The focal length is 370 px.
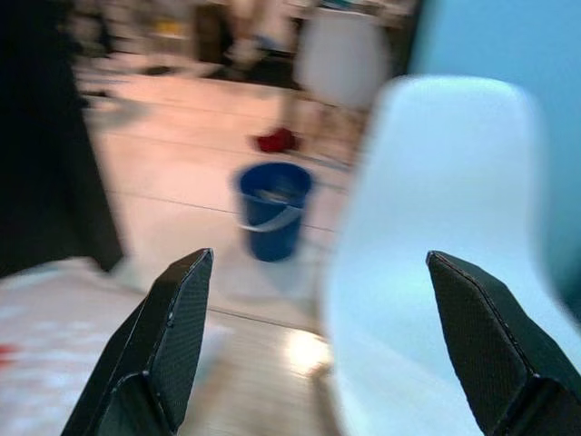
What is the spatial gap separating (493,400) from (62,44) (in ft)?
3.474

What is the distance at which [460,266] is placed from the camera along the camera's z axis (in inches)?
3.78

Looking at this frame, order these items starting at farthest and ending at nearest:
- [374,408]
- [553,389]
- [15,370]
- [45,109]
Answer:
[45,109], [374,408], [15,370], [553,389]

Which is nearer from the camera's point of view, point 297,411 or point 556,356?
point 556,356

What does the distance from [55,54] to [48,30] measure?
48mm

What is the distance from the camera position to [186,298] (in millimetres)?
85

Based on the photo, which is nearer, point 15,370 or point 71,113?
point 15,370

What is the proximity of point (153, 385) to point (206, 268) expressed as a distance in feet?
0.135

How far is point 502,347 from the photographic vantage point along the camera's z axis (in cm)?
7.3

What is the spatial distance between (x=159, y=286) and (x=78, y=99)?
101.3 centimetres

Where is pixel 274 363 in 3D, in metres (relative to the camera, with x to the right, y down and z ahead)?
(-0.043, 0.409, 0.994)

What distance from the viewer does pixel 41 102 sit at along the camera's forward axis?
0.835 m

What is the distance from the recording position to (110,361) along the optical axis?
0.233 feet

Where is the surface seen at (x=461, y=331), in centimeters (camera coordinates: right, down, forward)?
(4.2, 2.9, 8.9)

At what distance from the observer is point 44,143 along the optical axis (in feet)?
2.824

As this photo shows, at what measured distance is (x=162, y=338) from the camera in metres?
0.073

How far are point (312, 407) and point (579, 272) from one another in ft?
2.208

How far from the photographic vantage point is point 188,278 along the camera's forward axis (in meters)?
0.090

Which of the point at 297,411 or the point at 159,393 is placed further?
the point at 297,411

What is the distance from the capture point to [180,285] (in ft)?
0.280

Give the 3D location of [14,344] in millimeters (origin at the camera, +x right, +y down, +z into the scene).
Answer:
(-297, 142, 395)

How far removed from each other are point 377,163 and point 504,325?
540 mm

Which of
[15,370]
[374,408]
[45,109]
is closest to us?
[15,370]
